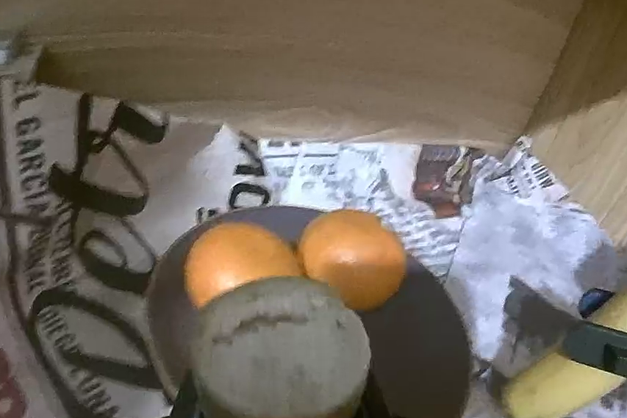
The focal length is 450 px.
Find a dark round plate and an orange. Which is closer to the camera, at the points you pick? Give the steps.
Dark round plate: at (418, 331), depth ≈ 28.0 cm
Orange: at (348, 252), depth ≈ 24.7 cm
Comparison: 24.7 < 28.0
Answer: orange
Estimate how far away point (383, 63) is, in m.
0.351
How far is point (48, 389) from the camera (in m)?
0.202
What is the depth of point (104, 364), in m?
0.220
